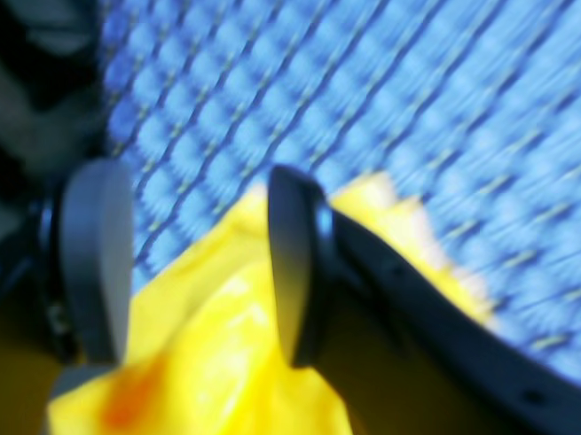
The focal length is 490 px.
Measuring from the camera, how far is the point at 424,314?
0.241 ft

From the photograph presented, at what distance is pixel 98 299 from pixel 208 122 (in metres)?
0.22

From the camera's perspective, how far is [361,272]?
0.08 meters

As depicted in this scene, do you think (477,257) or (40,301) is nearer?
(40,301)

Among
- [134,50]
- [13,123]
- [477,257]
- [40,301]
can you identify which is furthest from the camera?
[13,123]

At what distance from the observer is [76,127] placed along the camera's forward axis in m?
1.12

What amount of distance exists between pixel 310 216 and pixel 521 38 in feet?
0.81

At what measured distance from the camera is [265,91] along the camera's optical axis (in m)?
0.29

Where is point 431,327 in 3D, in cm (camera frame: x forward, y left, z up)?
(7.1, -1.9, -1.5)

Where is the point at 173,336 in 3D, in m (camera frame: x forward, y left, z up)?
(0.200, 0.050, -0.050)

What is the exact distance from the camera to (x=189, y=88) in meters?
0.30

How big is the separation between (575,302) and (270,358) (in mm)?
144

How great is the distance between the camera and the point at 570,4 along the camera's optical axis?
28.9 cm

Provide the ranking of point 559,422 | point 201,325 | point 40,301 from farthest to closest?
point 201,325
point 40,301
point 559,422

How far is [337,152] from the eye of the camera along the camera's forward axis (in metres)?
0.28

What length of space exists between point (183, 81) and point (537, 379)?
276mm

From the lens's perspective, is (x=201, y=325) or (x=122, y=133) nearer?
(x=201, y=325)

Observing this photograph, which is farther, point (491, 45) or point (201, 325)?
point (491, 45)

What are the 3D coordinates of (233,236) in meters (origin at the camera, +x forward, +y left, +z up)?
(0.220, 0.026, -0.009)

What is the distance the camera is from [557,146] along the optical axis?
0.880 ft

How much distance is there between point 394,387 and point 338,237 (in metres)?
0.03

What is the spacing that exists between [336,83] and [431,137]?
60mm

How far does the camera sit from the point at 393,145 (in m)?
0.28
